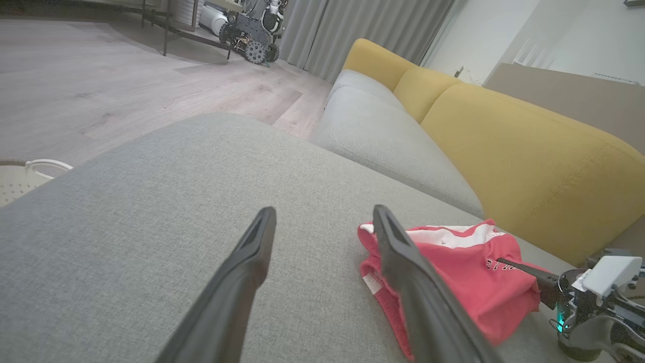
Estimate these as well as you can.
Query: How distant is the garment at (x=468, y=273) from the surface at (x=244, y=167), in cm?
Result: 31.0
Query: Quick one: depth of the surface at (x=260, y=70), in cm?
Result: 233.4
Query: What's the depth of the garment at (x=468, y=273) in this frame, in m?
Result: 0.288
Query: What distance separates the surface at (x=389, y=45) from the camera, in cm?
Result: 320.0
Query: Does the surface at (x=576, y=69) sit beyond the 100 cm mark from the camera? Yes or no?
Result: Yes
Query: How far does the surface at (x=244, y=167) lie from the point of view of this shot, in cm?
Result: 33.4
